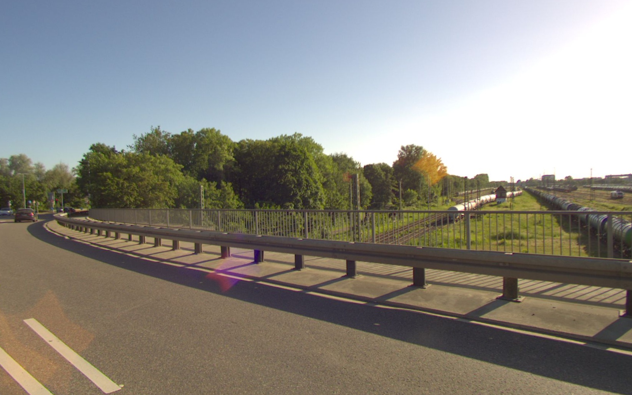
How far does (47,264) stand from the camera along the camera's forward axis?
9.74 meters

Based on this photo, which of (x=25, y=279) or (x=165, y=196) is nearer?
(x=25, y=279)

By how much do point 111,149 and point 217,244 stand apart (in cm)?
7647

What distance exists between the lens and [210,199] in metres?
63.4

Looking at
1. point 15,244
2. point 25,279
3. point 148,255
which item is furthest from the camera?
point 15,244

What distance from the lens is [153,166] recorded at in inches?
2550

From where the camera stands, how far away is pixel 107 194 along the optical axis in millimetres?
50658

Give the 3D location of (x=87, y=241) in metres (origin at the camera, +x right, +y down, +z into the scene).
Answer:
(-9.77, 1.83, 15.73)

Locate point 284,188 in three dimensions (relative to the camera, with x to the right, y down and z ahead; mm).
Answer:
(-6532, -1867, 78658)

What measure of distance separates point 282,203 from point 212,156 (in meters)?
17.0

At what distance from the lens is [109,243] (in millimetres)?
14567

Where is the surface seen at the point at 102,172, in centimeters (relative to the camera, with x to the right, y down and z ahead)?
(-3391, -379, 5856)

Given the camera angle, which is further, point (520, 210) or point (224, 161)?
point (224, 161)

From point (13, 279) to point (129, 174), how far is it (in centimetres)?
5483

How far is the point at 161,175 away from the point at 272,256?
62.6 metres

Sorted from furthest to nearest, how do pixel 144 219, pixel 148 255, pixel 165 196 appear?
pixel 165 196, pixel 144 219, pixel 148 255

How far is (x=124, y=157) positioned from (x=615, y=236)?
214ft

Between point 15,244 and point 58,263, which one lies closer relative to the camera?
point 58,263

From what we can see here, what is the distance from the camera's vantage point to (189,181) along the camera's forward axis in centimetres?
6490

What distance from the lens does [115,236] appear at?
1505cm

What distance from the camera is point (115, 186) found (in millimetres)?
55934

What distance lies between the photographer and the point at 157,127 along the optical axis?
76165 millimetres

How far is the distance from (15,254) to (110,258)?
382cm
